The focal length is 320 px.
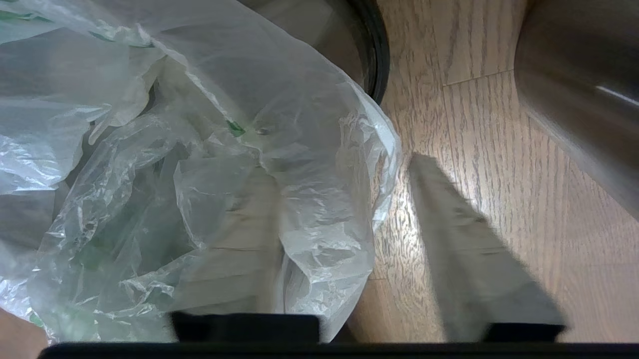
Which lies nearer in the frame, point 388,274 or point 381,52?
point 381,52

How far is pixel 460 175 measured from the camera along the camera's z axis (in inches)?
16.51

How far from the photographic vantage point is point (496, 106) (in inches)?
14.53

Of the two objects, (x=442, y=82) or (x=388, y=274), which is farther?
(x=388, y=274)

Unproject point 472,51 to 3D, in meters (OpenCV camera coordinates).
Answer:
(0.164, -0.139, 0.345)

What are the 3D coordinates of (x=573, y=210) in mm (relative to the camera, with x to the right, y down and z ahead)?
(327, 38, 411)

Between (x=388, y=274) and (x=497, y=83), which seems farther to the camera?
(x=388, y=274)

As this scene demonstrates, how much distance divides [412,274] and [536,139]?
27.6 centimetres

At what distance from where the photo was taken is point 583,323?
0.500 metres

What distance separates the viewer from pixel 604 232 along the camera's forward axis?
0.418 m

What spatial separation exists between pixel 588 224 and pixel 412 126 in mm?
269

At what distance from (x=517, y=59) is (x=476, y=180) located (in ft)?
0.503

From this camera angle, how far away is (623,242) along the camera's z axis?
41.9 cm

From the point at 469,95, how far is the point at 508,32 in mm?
72

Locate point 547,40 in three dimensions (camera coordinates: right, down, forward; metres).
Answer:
(0.209, -0.129, 0.292)

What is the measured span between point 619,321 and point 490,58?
1.513ft

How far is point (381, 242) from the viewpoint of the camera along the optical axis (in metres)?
0.509

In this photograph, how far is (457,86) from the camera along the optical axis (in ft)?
1.203

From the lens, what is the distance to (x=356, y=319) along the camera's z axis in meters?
0.619

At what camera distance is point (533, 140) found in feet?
1.236

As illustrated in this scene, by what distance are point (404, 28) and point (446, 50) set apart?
0.051 meters
